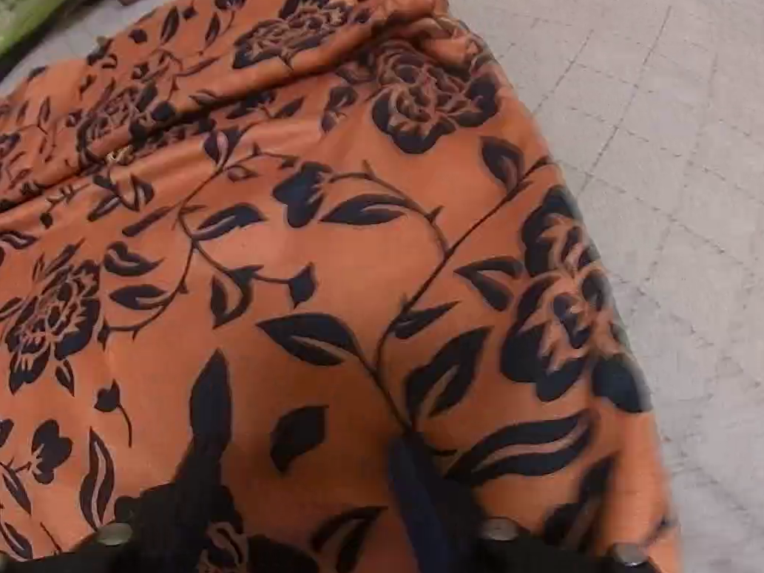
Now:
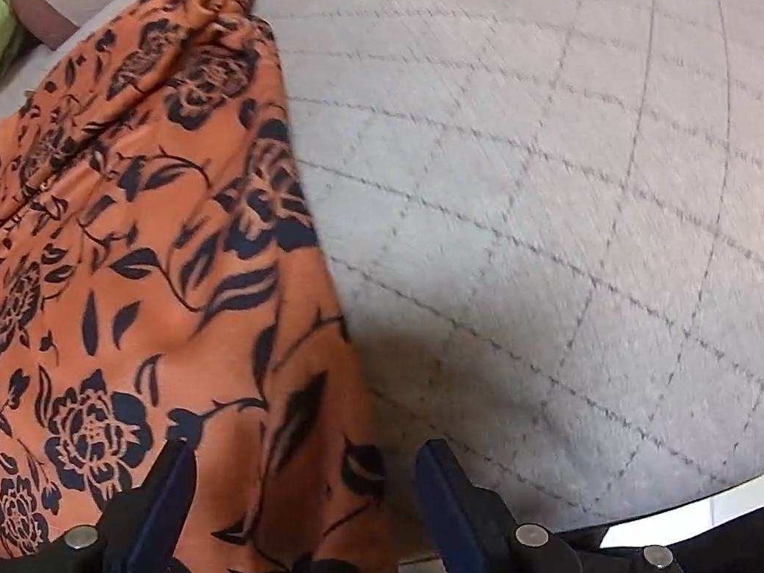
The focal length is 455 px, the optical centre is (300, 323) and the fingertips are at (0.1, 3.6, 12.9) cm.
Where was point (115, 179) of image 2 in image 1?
[255, 183]
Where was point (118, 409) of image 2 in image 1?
[261, 561]
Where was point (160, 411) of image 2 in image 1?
out of view
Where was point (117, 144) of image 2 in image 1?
[251, 132]
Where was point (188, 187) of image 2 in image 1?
[410, 241]
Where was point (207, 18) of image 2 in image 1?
[423, 6]
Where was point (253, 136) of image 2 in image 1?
[531, 201]
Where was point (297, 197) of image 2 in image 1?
[619, 324]
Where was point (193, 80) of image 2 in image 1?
[405, 81]
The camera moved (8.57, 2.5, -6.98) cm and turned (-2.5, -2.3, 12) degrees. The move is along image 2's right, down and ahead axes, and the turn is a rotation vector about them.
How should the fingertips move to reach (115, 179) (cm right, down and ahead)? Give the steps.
In image 1: (255, 183)
Lens distortion: too large to triangulate
Depth by eye: about 23.4 cm
Right of the camera: about -10.5 cm
Down from the camera: about -8.2 cm
Offset = (right, down, depth) - fingertips = (-10.5, -8.2, 23.4) - (0.1, 3.6, 12.9) = (-10.6, -11.8, 10.5) cm
Between the fingers? no
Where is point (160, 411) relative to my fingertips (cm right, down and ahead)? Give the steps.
In image 1: out of view, so can't triangulate
Depth by eye: about 17.1 cm
Right of the camera: about -5.5 cm
Down from the camera: about 3.4 cm
Offset = (right, down, depth) - fingertips = (-5.5, 3.4, 17.1) - (0.1, 3.6, 12.9) = (-5.6, -0.2, 4.2) cm
Between the fingers? no
